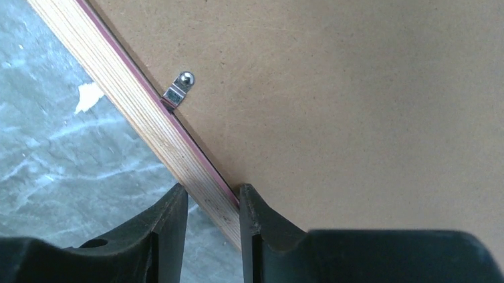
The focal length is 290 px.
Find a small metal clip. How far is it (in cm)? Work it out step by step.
Pixel: (174, 95)
Endpoints: (166, 106), (190, 72)
Span in the image = √((190 - 166)² + (106 - 72)²) = 42 px
True span ≈ 1.9 cm
Distance = focal length × true span / span in the image = 290 × 1.9 / 42 = 13.1 cm
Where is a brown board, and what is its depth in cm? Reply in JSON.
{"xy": [339, 111], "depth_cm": 14.7}
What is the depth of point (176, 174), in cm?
14.7
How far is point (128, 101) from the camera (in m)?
0.130
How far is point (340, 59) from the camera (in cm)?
13.7
